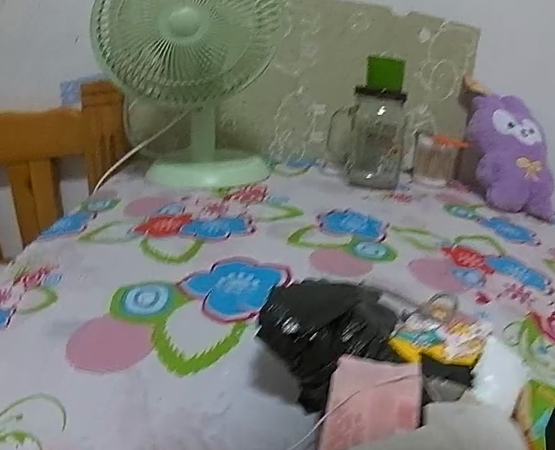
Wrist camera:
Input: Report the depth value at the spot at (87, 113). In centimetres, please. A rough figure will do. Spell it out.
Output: sixty-five centimetres
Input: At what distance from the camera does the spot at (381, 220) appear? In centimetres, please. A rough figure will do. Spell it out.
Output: forty-seven centimetres
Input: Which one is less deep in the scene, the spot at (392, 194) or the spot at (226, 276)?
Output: the spot at (226, 276)
